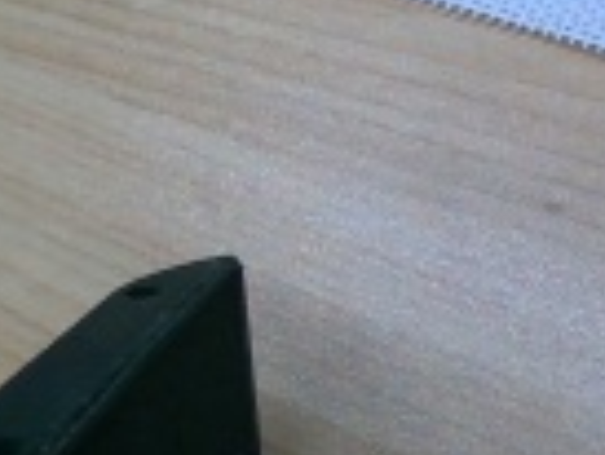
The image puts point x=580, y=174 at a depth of twelve centimetres.
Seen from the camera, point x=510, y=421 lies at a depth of ten centimetres.
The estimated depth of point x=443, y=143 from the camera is twelve centimetres.
